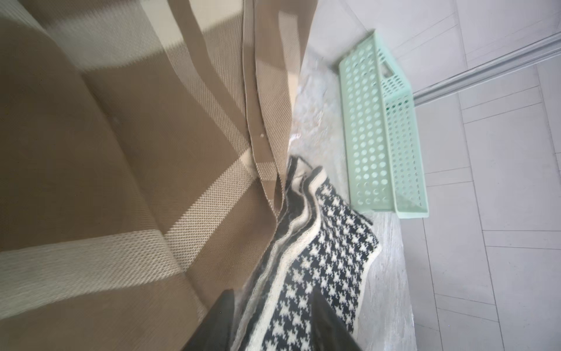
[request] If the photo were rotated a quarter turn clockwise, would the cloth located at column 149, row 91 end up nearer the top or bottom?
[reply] top
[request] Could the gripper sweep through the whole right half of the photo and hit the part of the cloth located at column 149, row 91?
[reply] no
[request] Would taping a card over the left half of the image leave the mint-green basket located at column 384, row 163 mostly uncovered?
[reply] yes
